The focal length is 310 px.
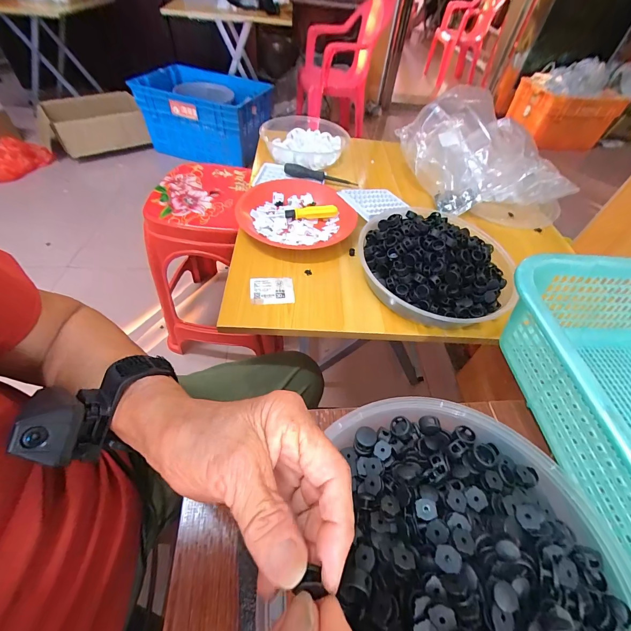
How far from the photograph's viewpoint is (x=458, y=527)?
19.7cm

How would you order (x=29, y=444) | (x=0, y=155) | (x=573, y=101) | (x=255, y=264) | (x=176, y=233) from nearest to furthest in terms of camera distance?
(x=29, y=444) < (x=255, y=264) < (x=176, y=233) < (x=0, y=155) < (x=573, y=101)

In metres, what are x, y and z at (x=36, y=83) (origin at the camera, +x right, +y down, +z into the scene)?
(-1.464, -1.220, 1.637)

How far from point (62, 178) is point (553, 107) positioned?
281.7cm

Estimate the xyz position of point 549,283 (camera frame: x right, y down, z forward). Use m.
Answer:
(0.253, -0.034, 0.336)

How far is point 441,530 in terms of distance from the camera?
7.78 inches

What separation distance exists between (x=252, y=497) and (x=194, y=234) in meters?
0.562

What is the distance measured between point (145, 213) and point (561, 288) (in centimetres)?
69.1

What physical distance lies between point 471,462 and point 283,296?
0.953 feet

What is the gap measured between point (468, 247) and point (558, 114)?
2439 millimetres

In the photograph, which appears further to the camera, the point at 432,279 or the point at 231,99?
the point at 231,99

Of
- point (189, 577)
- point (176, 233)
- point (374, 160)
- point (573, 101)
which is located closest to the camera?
point (189, 577)

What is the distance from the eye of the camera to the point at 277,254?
46.4 cm

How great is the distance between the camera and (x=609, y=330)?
38.4cm

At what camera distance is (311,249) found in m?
0.452

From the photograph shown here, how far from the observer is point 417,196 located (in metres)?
0.629

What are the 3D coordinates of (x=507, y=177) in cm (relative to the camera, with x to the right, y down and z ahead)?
(35.0, -25.3, 56.9)

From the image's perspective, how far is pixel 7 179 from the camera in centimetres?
124.5

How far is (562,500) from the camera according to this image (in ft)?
0.816

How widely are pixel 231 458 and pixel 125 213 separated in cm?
164.2

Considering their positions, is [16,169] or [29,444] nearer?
[29,444]

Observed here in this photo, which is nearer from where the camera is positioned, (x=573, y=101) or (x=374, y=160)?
(x=374, y=160)

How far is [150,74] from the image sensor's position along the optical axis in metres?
1.476
